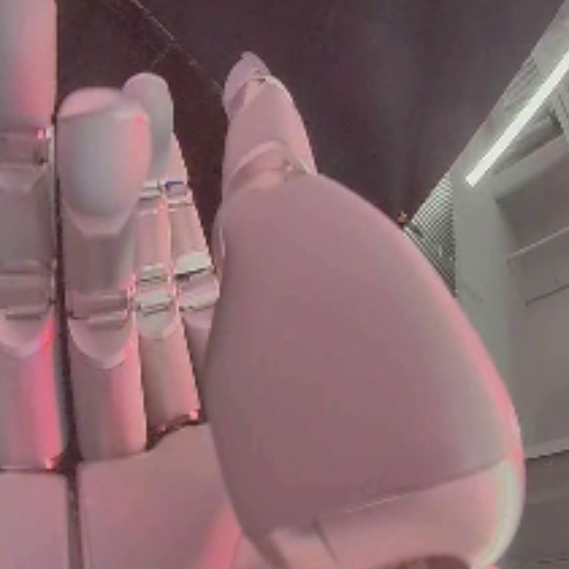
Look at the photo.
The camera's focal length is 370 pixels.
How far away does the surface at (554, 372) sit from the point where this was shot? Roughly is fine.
89 inches
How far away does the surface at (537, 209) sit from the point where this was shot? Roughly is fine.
101 inches
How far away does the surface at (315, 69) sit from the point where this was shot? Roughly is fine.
42 inches
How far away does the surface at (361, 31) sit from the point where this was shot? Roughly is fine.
40 inches
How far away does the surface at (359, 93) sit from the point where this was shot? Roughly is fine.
45 inches
